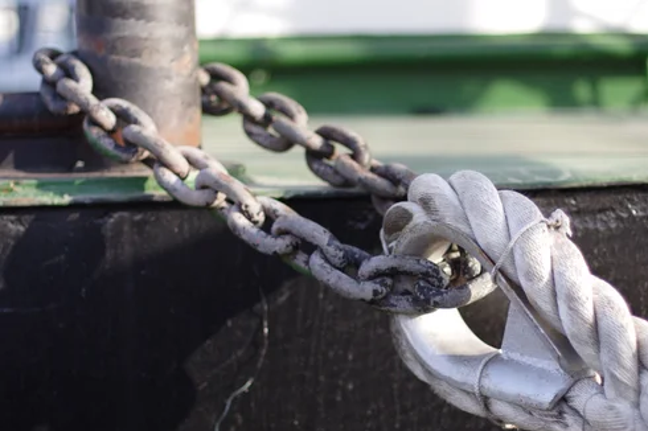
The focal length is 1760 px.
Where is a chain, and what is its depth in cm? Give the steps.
Position in the image: (267, 212)
Edge pixels: (33, 57), (478, 295)
Size in the image = sqrt((478 - 33)^2 + (295 - 57)^2) = 505 px
Real size: about 48.0 cm
Distance = focal length * real size / size in the image = 1760 * 48.0 / 505 = 167.3 cm
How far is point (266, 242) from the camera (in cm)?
160.5
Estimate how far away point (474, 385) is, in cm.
152.9
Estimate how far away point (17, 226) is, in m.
1.717
